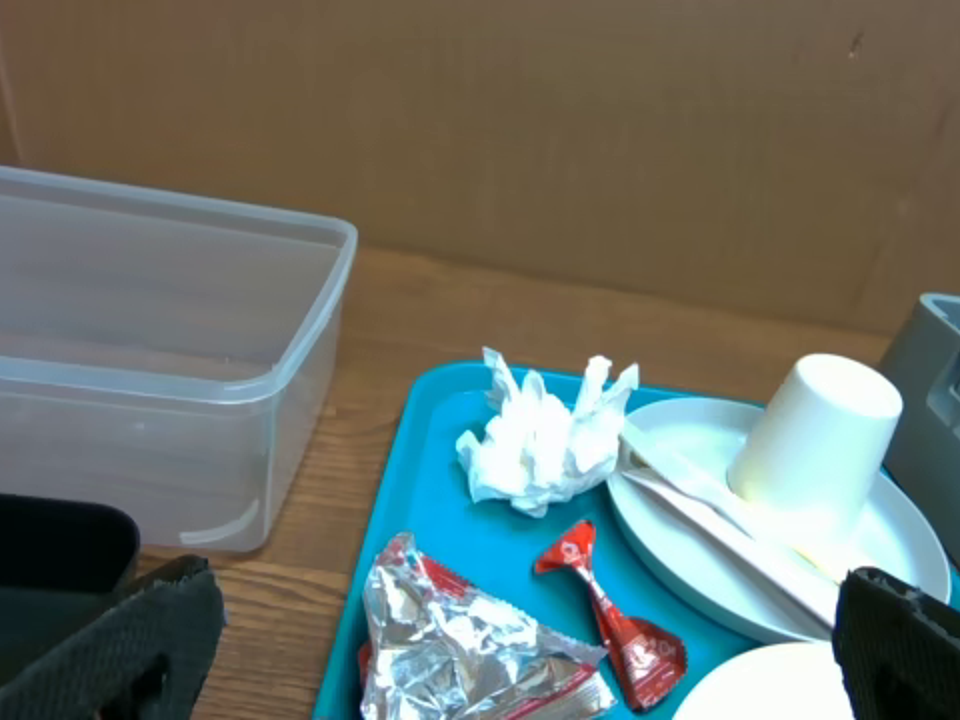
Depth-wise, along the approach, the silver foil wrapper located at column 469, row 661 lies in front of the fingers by 9.2 centimeters.
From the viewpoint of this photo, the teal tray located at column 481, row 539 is 32.0 centimeters away.
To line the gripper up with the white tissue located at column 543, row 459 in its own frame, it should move 0.7 centimeters to the right and 11.5 centimeters down.
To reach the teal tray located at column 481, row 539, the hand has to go left.
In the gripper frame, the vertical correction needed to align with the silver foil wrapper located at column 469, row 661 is 12.8 centimeters down.
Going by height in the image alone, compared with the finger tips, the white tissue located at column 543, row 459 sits higher.
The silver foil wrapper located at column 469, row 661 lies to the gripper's left.
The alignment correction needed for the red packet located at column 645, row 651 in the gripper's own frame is 4.8 centimeters to the right and 15.1 centimeters down.
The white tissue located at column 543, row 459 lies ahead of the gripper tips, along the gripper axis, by 20.1 centimeters.
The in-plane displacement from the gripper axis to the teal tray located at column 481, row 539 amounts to 2.4 centimeters to the left and 14.7 centimeters down.
